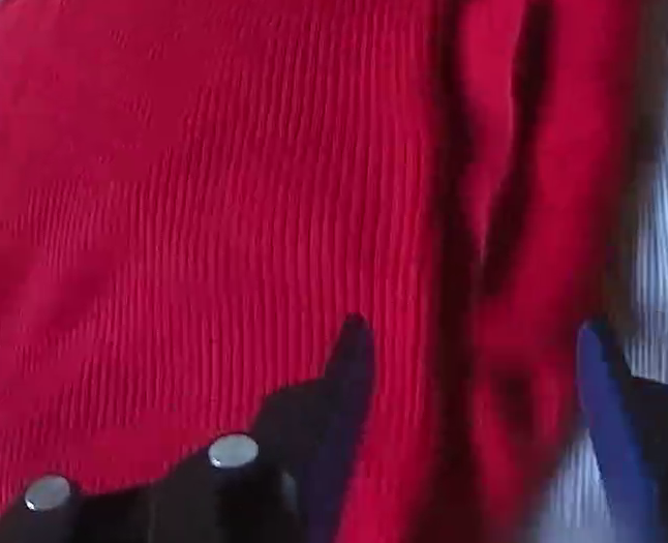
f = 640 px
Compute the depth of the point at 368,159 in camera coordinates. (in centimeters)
Maybe 17.6 centimeters.
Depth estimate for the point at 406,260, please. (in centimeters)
Maybe 16.6 centimeters.
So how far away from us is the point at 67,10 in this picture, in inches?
It's 10.8 inches away.
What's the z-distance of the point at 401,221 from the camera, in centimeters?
Maybe 16.8 centimeters.
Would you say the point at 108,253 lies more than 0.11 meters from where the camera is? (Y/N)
Y.
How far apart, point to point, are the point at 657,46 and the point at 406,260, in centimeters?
~9.1 centimeters
